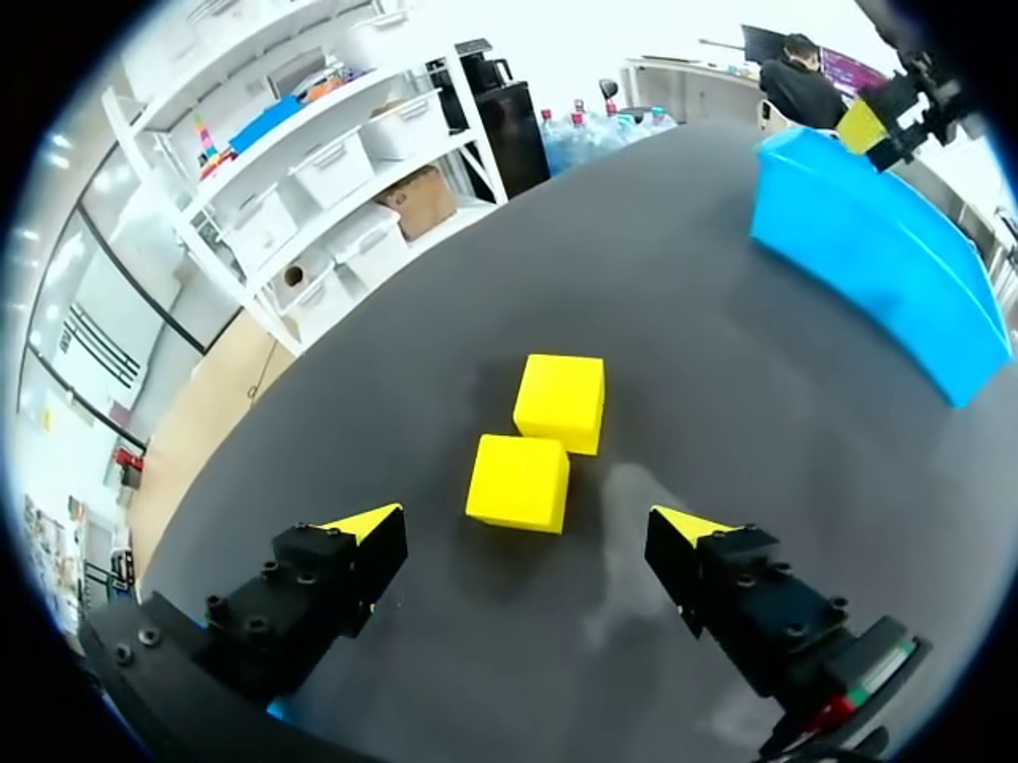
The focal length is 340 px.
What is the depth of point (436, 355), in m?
0.190
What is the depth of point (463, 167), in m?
1.503
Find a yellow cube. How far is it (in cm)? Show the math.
Location: (520, 472)
Edges: (513, 526), (524, 438)
Size in the image = √((524 - 513)² + (526 - 438)²) = 89 px
Real size ≈ 3.1 cm
Depth = focal length · real size / size in the image = 340 · 3.1 / 89 = 11.8 cm
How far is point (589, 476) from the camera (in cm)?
13.5
